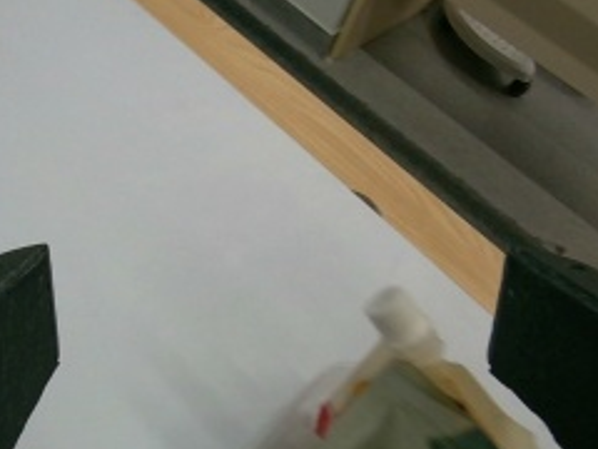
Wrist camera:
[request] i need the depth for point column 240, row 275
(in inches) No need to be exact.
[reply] Measured from the camera, point column 240, row 275 is 15 in away.
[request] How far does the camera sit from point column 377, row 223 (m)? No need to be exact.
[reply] The estimated depth of point column 377, row 223 from the camera is 0.45 m.
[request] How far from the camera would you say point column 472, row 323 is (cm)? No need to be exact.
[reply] From the lens, point column 472, row 323 is about 42 cm away.
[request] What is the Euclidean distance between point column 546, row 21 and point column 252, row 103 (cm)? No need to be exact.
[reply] Straight-line distance, point column 546, row 21 to point column 252, row 103: 103 cm.
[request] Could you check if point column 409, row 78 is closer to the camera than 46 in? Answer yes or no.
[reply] no
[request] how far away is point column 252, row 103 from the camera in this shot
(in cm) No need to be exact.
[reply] The estimated depth of point column 252, row 103 from the camera is 51 cm.
